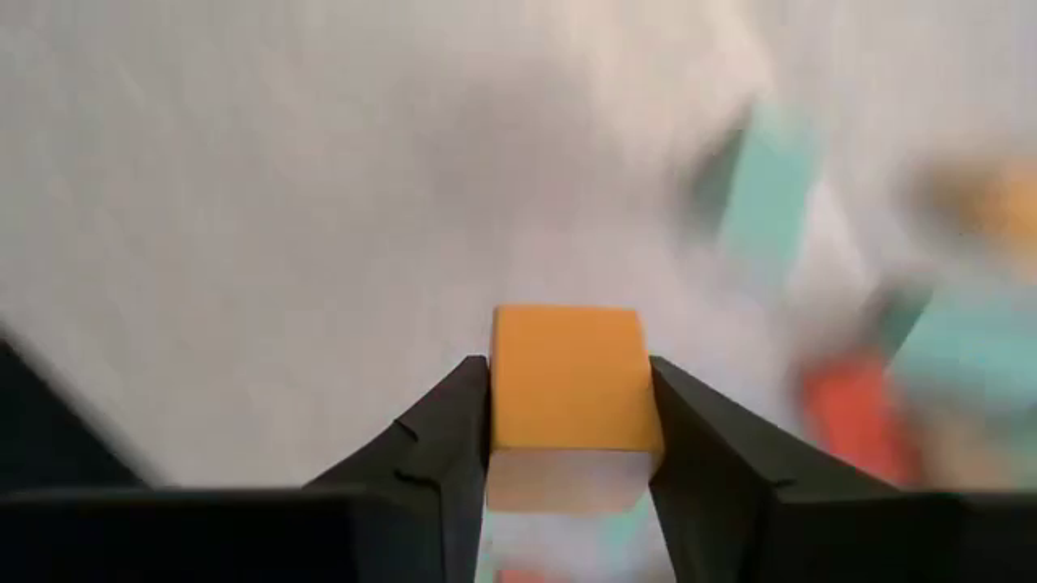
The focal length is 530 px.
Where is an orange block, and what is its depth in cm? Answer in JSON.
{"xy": [577, 434], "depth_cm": 8.9}
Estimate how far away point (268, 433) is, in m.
0.255
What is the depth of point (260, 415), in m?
0.252
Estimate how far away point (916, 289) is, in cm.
20.7
